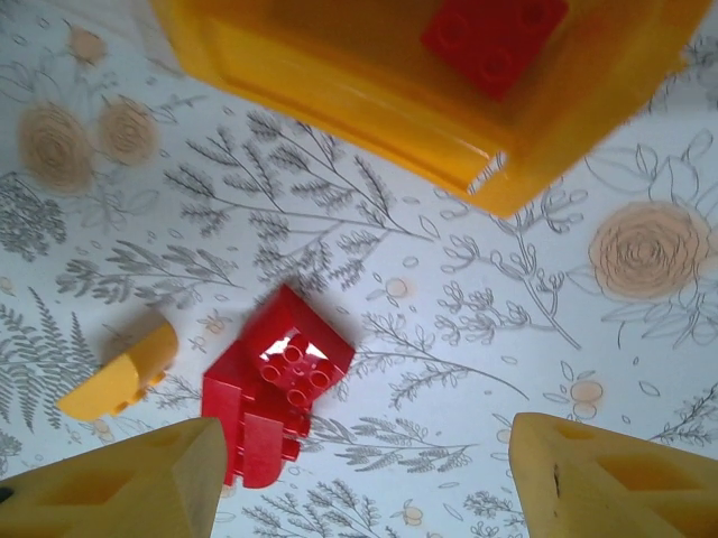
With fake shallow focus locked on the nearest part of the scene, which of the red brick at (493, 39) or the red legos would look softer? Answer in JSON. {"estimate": "the red legos"}
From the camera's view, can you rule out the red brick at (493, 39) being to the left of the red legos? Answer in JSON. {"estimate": "yes"}
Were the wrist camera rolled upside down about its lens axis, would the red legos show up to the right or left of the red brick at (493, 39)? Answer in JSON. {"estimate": "right"}
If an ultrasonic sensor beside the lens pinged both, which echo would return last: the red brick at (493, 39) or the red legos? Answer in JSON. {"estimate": "the red legos"}
